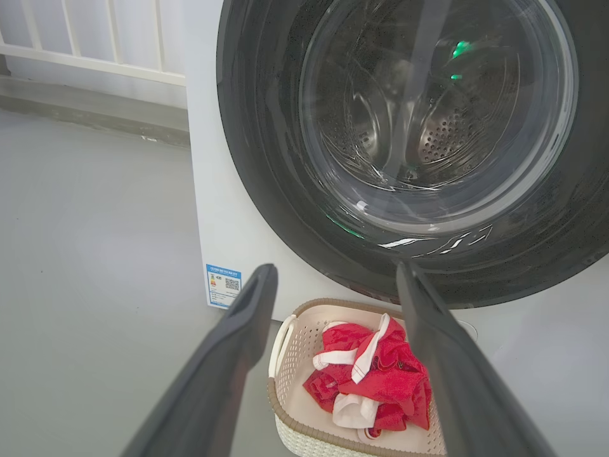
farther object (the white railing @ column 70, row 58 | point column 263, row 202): white railing @ column 70, row 58
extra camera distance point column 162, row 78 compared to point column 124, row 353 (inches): 22.7
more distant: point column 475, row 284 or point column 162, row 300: point column 162, row 300
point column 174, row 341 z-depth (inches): 23.2
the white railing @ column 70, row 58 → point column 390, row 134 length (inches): 52.9
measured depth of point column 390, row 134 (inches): 16.6
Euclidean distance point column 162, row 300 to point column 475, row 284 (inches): 23.1
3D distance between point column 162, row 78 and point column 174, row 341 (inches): 38.0
